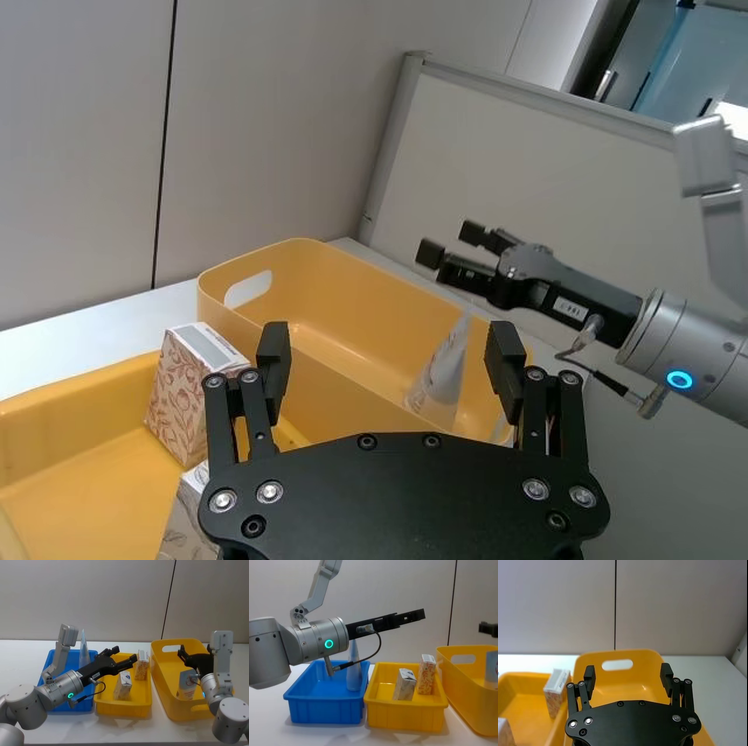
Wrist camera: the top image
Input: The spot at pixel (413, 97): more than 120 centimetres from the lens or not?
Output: No.
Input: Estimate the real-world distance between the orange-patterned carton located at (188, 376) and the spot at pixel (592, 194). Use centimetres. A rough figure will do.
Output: 57
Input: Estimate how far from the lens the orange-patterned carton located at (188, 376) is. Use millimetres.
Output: 350
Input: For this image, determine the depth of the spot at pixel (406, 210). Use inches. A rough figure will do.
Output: 31
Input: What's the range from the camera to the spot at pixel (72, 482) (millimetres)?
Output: 332
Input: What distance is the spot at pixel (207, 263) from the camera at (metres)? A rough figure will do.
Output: 0.63
